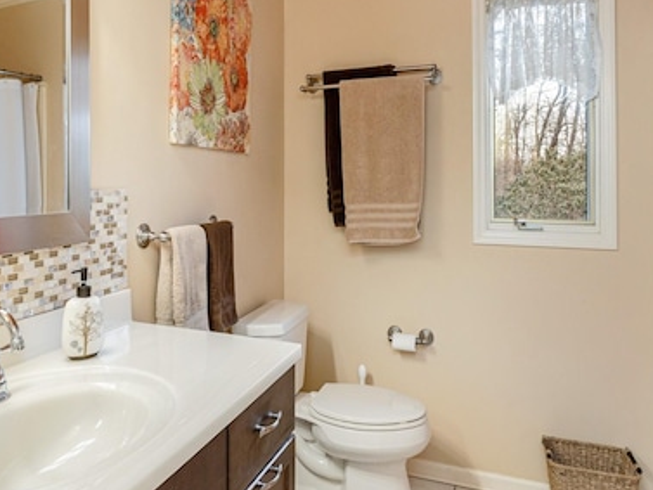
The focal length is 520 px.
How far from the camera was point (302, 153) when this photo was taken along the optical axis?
2466 millimetres

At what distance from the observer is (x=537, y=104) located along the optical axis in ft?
7.30

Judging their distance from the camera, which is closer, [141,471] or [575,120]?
[141,471]

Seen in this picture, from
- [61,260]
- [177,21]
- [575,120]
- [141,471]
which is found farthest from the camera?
[575,120]

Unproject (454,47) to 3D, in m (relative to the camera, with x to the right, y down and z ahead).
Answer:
(0.54, -0.86, 2.23)

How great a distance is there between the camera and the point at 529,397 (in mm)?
2326

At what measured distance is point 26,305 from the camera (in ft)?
3.56

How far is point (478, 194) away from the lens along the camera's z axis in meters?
2.28

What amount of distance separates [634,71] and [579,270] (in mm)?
802

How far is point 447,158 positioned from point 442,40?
0.51m

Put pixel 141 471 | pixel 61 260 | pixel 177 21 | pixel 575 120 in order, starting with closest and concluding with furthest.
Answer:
1. pixel 141 471
2. pixel 61 260
3. pixel 177 21
4. pixel 575 120

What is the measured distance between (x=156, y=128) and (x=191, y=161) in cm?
21

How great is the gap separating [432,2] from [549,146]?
2.59 ft

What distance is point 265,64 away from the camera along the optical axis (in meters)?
2.23

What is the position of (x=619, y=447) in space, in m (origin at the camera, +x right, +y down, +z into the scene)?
(1.10, 0.76, 2.25)

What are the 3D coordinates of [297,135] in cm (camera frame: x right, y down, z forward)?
(-15, -54, 246)

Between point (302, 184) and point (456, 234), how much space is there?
28.8 inches

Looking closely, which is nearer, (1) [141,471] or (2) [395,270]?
(1) [141,471]

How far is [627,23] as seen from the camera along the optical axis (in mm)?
2081

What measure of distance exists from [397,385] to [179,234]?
4.54ft

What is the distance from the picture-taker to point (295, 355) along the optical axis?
124 centimetres

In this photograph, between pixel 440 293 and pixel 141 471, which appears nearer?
pixel 141 471

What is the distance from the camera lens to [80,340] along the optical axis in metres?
1.10
